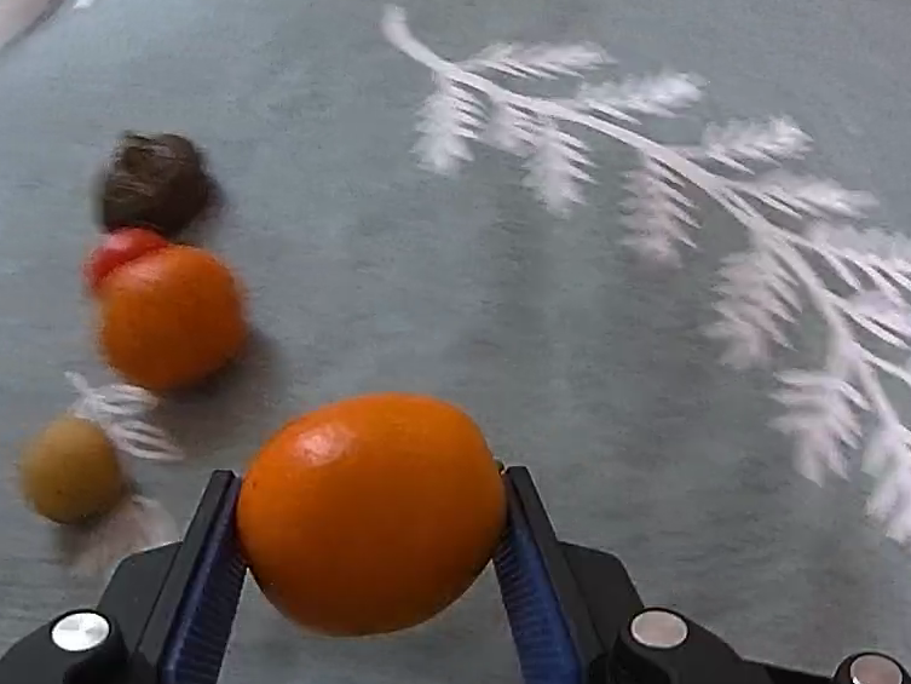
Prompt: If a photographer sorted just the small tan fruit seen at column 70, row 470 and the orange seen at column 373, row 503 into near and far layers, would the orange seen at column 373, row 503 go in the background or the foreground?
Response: the foreground

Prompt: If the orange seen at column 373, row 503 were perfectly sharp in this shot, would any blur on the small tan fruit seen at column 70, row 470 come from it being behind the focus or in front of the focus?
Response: behind the focus

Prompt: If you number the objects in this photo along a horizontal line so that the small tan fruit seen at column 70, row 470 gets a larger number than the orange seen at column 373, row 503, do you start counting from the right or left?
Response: right

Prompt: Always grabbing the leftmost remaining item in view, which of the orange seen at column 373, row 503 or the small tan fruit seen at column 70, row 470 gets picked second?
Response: the orange

